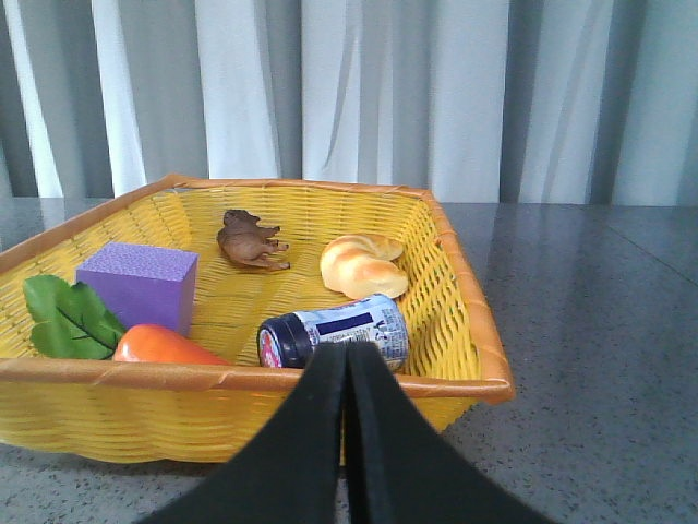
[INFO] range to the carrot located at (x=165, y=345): 29 cm
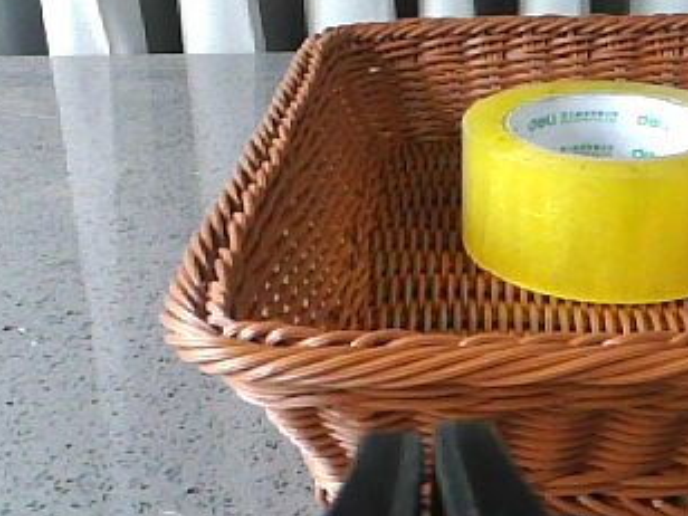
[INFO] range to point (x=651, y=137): 43 cm
